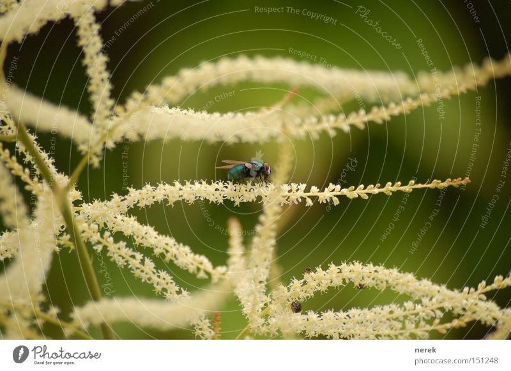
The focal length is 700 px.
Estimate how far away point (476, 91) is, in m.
0.137
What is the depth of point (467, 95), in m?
0.138
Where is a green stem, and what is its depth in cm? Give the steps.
Pixel: (69, 224)
Opposite edges: (19, 122), (113, 337)
Size in the image = √((113 - 19)² + (337 - 122)²) = 235 px
True size ≈ 3.8 cm
Distance from the camera = focal length · true size / size in the image = 700 · 3.8 / 235 = 11.3 cm
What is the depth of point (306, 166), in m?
0.133
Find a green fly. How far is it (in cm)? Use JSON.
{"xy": [246, 169], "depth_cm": 12.6}
